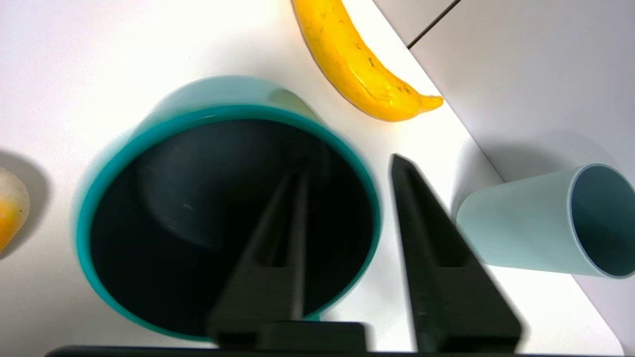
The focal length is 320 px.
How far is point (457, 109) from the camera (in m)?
0.320
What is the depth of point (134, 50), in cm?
24.2
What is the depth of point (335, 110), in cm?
29.6
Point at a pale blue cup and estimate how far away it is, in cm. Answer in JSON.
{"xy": [546, 223], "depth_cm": 20.8}
